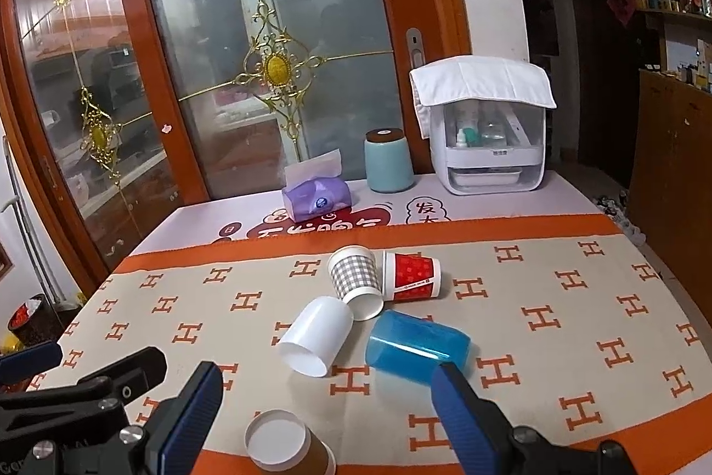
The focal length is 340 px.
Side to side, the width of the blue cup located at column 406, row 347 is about 6.6 centimeters.
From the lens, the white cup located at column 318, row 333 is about 37.6 centimeters away.
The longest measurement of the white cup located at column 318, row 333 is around 10.3 centimeters.
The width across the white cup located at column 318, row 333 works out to 6.2 centimeters.
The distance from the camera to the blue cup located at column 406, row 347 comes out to 33.6 centimeters.
